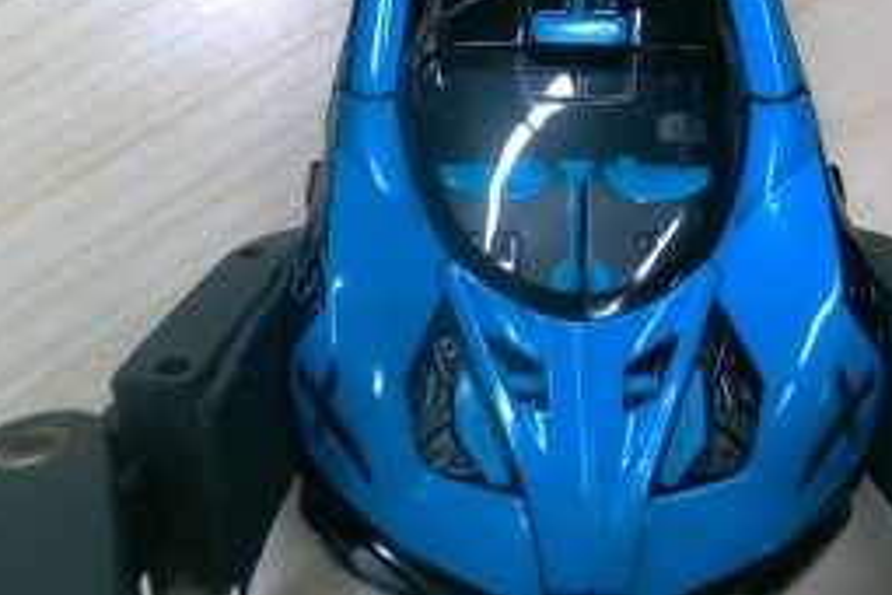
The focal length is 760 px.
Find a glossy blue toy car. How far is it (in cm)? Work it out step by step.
Position in the image: (585, 362)
Opposite edges: (309, 229), (848, 229)
Apparent size = 848 - 309 = 539 px
Real size: about 5.7 cm
Distance = focal length * real size / apparent size = 760 * 5.7 / 539 = 8.0 cm
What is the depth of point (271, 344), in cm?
7.5
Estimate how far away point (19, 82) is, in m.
0.133
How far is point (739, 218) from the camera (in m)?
0.081
